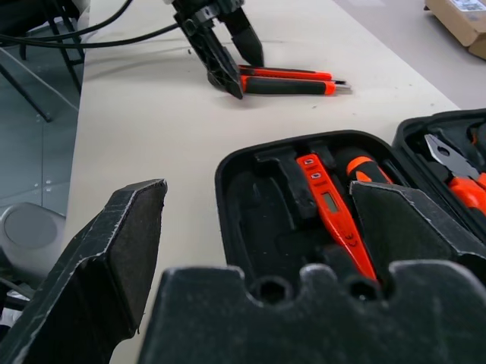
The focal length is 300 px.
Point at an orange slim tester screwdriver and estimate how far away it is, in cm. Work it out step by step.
Position in the image: (329, 215)
Edges: (324, 224), (349, 212)
Size in the image = sqrt((349 - 324)^2 + (224 - 212)^2) = 28 px
Actual size: about 1.9 cm
Depth = focal length * actual size / size in the image = 300 * 1.9 / 28 = 20.4 cm
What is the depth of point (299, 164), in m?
0.225
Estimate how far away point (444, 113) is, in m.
0.258
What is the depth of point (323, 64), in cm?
34.2
